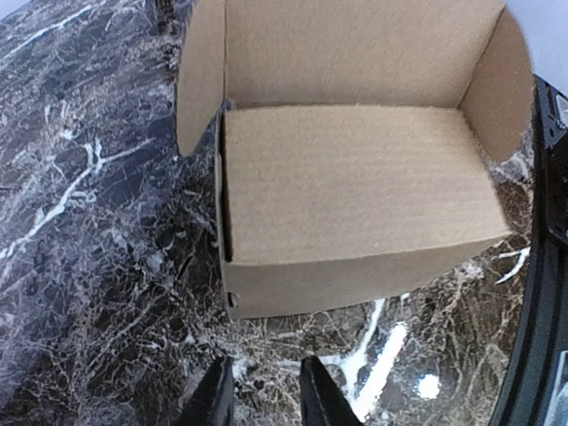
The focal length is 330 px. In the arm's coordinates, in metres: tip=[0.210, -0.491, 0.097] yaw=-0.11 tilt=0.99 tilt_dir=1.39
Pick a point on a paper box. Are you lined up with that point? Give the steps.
Paper box: at (348, 183)
Where the gripper would land if it went straight down: (253, 377)
Offset right in the picture ≈ 0.024 m
Offset up in the picture ≈ 0.056 m
Picture right, in the arm's axes = (cos(yaw), sin(yaw)) = (cos(-0.11), sin(-0.11)) = (0.994, -0.110)
Picture up, in the arm's axes = (-sin(yaw), cos(yaw)) = (0.110, 0.994)
Move = offset right × picture right + offset up × picture up = 0.024 × (0.994, -0.110) + 0.056 × (0.110, 0.994) = (0.030, 0.053) m
New position = tip + move = (0.210, -0.491) + (0.030, 0.053) = (0.240, -0.438) m
Length of the move = √(0.030² + 0.053²) = 0.061 m
Lined up (within 0.02 m)? 0.061 ≥ 0.02, so no
